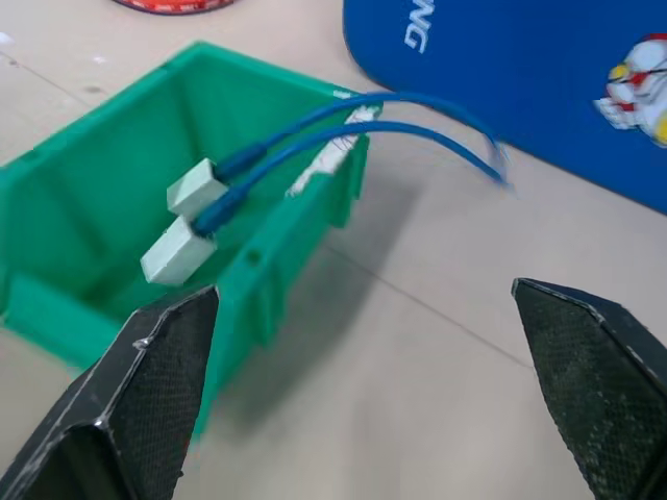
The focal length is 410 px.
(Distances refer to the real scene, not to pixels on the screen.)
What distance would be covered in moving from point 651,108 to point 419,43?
144mm

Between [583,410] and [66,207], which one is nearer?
[583,410]

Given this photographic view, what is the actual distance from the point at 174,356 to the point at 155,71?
0.18 m

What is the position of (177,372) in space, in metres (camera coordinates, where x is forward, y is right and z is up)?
(0.075, -0.027, -0.022)

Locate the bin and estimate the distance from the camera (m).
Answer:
[63, 302], 0.141 m

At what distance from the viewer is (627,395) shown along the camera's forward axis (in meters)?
0.06

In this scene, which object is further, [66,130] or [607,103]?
[607,103]

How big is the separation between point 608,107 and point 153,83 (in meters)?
0.26

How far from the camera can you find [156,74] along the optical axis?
0.663 ft

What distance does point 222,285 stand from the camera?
5.34 inches

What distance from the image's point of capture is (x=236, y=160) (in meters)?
0.21

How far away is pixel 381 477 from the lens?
168mm

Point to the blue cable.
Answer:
[321,138]

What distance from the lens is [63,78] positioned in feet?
1.09

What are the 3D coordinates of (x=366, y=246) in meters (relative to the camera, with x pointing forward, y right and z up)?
(0.238, 0.022, 0.002)

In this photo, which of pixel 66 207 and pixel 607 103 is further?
pixel 607 103

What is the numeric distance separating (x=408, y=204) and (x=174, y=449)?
21.1 centimetres

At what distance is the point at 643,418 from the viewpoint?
0.197ft

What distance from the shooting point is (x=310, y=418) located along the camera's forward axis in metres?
0.18

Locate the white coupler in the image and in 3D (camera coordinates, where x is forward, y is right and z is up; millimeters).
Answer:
(175,253), at (194, -72, -2)
